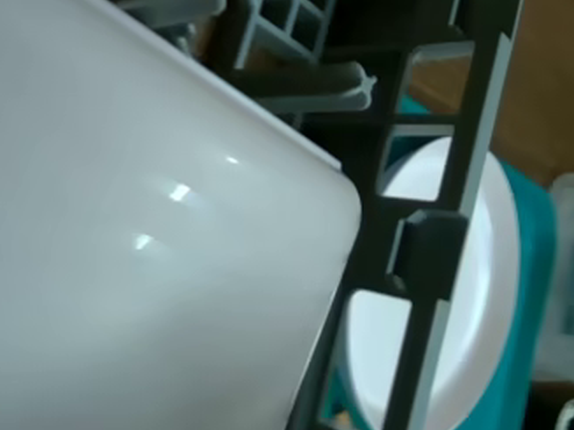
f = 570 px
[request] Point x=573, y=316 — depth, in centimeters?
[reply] 44 cm
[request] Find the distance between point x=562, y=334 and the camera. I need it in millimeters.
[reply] 448 mm
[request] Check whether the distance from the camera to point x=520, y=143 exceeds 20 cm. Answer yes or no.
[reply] yes
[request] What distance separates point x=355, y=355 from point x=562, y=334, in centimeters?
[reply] 25 cm
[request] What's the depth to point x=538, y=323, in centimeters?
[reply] 45 cm
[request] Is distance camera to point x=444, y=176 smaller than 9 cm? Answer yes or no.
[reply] no
